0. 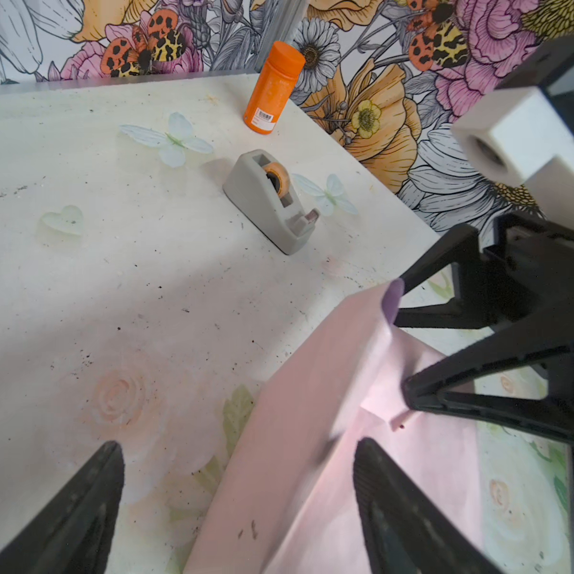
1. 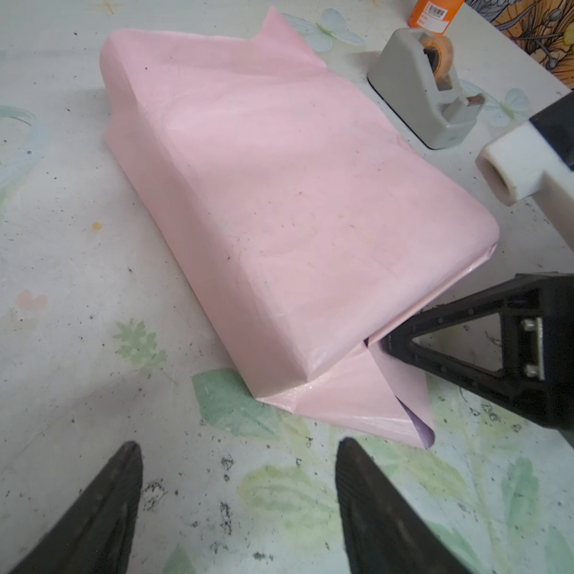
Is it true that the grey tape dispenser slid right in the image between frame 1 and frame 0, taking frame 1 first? no
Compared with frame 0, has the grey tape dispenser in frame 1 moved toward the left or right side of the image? right
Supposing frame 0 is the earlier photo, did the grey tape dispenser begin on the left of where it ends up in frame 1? yes
